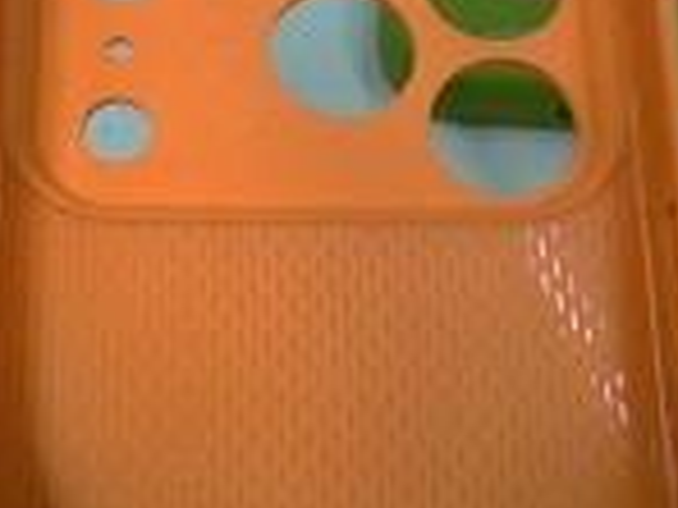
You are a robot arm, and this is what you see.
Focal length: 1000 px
Quick one: depth of the spot at (593, 391)? Answer: About 9.2 cm
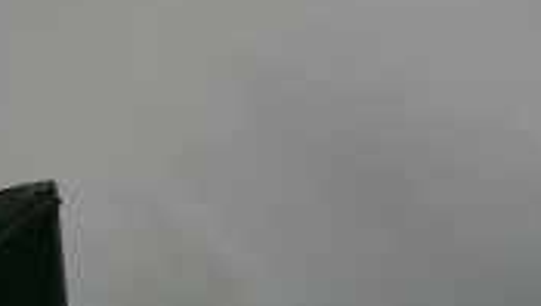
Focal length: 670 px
Quick one: depth of the spot at (270, 258)? Answer: About 14.7 cm
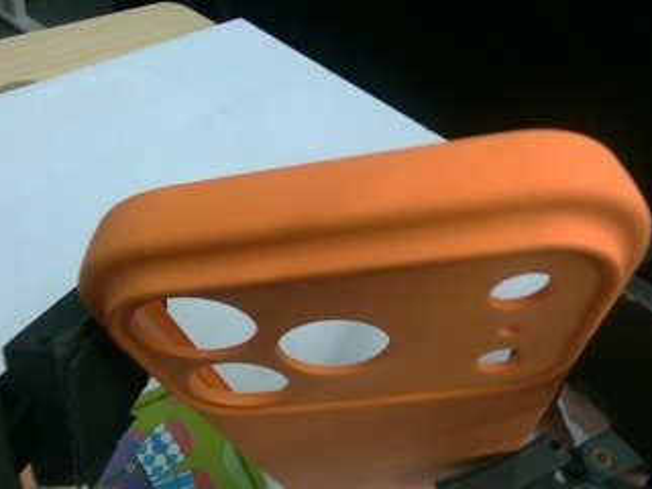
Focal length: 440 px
Quick one: depth of the spot at (296, 422)? Answer: About 9.1 cm
